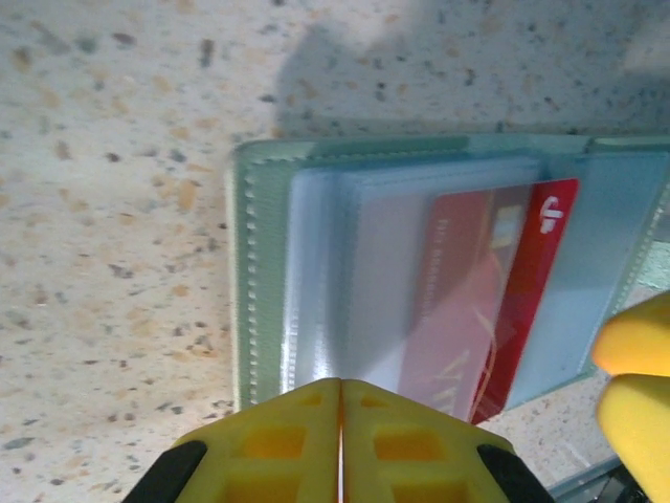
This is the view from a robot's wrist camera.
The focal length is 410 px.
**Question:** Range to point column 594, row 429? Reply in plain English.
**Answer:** 23 centimeters, roughly.

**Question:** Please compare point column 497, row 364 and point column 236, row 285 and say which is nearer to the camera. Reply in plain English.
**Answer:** Closer: point column 236, row 285

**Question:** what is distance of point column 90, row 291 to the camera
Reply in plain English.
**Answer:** The depth is 7 centimeters.

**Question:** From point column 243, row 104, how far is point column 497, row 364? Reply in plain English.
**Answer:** Looks like 11 centimeters.

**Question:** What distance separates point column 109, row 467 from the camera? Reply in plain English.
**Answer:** About 9 centimeters from the camera.

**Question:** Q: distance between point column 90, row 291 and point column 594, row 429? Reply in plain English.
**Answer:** I get 27 centimeters.

